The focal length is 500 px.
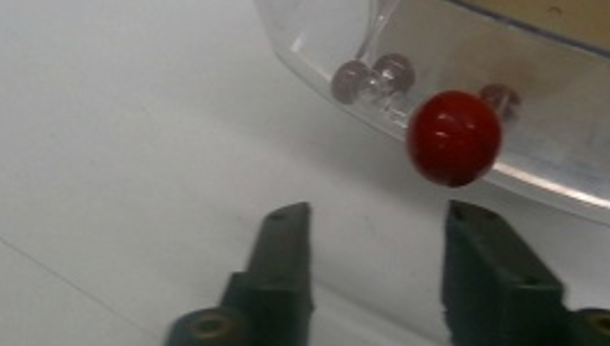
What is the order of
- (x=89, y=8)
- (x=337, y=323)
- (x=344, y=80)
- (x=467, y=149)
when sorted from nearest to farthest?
1. (x=467, y=149)
2. (x=344, y=80)
3. (x=337, y=323)
4. (x=89, y=8)

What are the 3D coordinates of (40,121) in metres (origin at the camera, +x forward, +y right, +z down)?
(0.261, -0.132, -0.025)

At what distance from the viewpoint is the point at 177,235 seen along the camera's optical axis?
22.3cm

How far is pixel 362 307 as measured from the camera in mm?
200

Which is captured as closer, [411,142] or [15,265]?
[411,142]

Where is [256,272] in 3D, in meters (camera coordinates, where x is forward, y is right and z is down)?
(0.079, -0.008, 0.016)

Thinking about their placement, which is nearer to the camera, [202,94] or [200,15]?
[202,94]

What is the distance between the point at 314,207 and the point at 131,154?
3.66 inches

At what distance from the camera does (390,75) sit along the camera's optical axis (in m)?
0.127

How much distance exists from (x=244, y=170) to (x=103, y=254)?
72 millimetres

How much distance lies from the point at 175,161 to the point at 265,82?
0.061 m

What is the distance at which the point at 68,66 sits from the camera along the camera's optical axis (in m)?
0.277

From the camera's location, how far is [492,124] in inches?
3.45

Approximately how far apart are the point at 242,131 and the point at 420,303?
116mm

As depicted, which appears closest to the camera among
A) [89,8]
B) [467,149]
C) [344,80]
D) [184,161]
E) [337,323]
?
[467,149]

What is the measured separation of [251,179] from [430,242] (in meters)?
0.085

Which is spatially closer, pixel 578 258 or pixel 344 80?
pixel 344 80

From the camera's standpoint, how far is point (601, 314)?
0.229ft

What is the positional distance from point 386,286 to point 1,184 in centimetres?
18.6

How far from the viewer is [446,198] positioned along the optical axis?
22.0 centimetres

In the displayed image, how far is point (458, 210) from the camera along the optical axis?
102 millimetres

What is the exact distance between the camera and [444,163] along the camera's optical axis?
0.088 metres

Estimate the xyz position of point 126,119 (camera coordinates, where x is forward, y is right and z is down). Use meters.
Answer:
(0.257, -0.088, -0.026)
